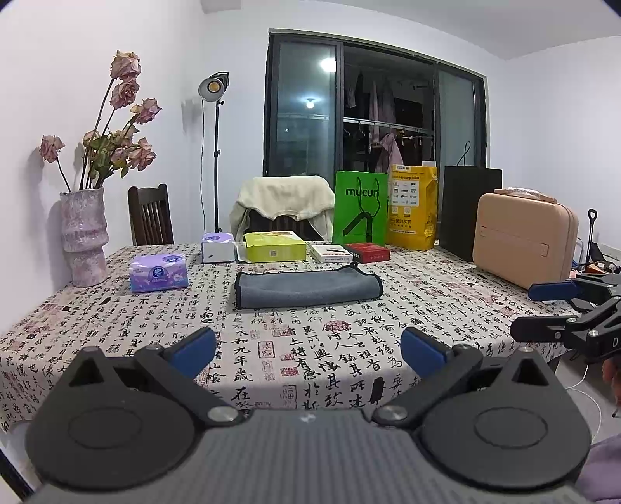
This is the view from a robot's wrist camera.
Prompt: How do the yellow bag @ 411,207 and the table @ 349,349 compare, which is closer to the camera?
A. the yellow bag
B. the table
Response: B

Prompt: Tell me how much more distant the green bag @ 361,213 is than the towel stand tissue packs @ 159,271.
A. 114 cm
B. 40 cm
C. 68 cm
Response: B

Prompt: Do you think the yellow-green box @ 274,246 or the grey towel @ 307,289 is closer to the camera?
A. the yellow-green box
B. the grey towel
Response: B

